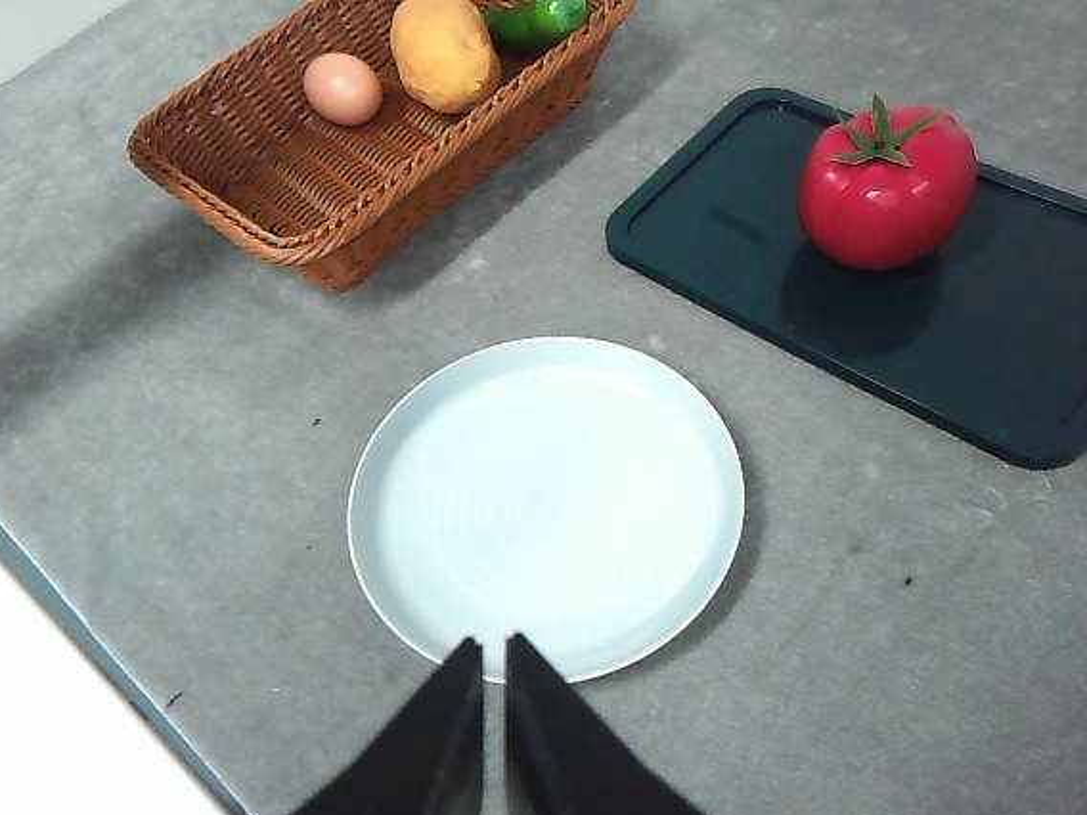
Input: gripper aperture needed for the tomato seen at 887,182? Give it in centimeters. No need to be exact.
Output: 8
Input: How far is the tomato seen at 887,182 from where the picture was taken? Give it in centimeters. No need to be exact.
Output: 40
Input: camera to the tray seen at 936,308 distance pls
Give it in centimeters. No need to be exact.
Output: 43
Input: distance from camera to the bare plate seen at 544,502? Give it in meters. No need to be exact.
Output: 0.42
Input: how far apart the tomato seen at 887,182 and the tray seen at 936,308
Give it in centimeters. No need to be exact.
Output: 7
